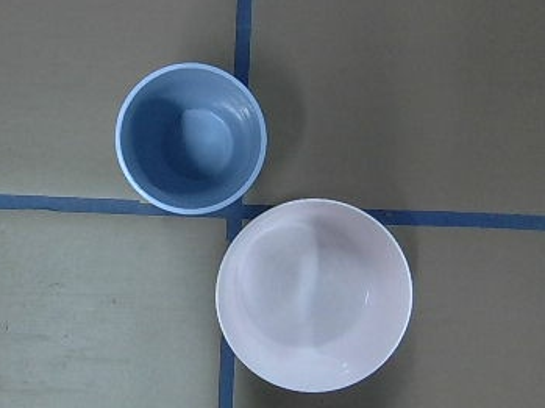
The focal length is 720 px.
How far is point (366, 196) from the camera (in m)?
0.479
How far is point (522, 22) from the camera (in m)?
0.466
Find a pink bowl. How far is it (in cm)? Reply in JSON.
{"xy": [316, 294], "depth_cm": 48.3}
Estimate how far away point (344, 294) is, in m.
0.482
